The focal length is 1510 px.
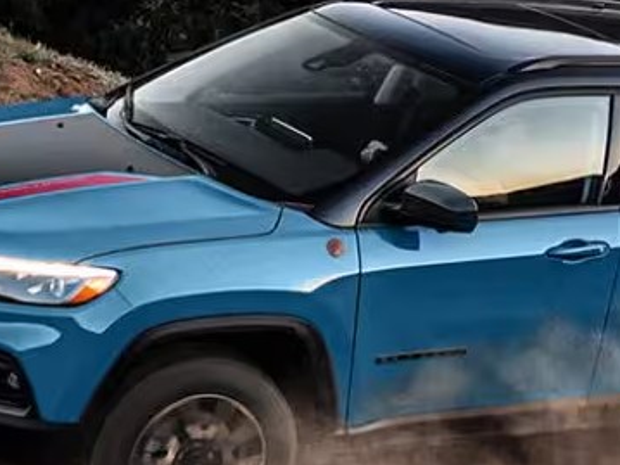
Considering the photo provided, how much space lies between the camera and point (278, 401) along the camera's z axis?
5.06 metres

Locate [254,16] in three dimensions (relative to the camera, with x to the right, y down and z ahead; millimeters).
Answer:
(-1244, -4885, 34290)

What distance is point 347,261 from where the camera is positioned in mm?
5046

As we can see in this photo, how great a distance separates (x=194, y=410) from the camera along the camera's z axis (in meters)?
4.99

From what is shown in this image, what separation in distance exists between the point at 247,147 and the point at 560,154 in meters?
1.15

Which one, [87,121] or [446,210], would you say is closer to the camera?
[446,210]

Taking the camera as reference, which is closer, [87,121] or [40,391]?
[40,391]

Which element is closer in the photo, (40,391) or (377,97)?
(40,391)

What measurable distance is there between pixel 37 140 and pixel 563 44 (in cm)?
204

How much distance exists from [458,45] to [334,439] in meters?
1.60

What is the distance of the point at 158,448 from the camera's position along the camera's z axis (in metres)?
4.97

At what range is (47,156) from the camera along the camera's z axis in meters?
5.40

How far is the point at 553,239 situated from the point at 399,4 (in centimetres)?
152

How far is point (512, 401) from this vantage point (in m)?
5.47

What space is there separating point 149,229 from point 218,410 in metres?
0.65

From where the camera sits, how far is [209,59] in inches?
249

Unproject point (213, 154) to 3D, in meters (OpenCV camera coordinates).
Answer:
(-0.35, -0.28, 5.46)

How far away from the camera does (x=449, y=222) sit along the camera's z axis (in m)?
5.06

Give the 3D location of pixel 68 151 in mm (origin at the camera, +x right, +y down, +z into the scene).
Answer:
(-863, -291, 5471)

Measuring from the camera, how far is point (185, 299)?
480 cm

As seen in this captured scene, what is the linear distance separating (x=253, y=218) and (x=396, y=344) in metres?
0.67
